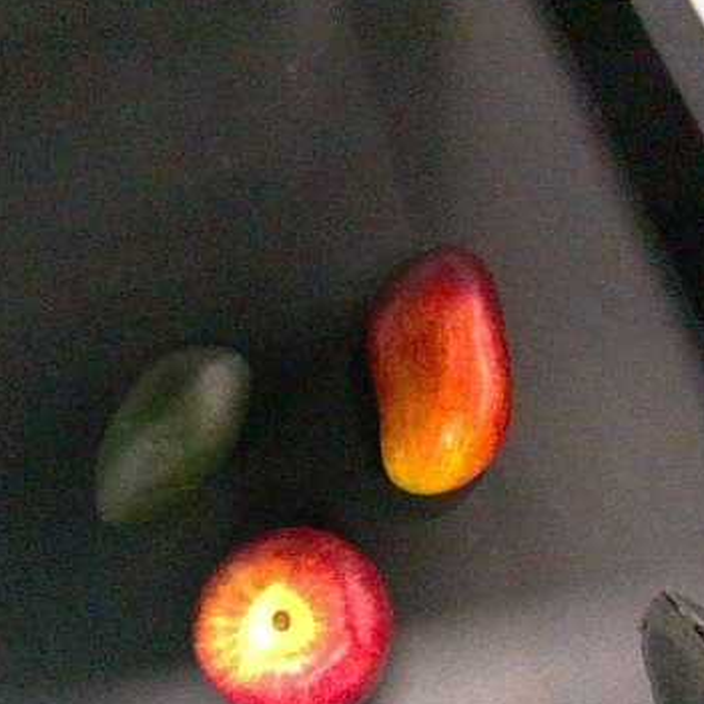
In the camera image, is the avocado up or down from the apple?
Answer:
up
Horizontal direction for moving the apple to the avocado? (left/right)
Answer:
left
Would a person carrying the apple over to the elongated red-yellow fruit @ (440, 366) have to move it toward the right or the left side of the photo?
Answer:
right
From the elongated red-yellow fruit @ (440, 366), is the apple down or up in the frame?
Answer:
down
